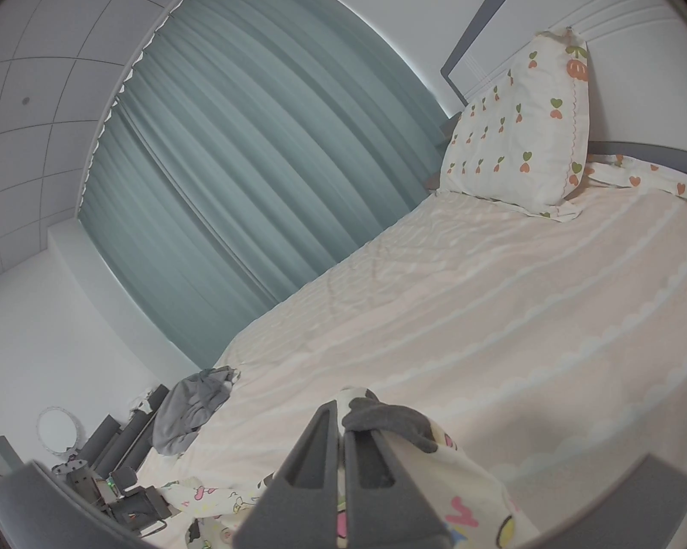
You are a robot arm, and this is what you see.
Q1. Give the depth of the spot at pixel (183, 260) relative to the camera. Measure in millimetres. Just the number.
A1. 1653

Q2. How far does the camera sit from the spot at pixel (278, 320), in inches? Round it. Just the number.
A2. 41

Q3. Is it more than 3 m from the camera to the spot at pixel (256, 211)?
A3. Nope.

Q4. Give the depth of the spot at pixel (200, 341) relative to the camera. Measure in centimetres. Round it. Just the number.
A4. 204

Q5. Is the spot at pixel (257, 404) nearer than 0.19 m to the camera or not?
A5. Nope.

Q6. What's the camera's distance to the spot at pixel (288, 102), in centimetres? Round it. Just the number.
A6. 113

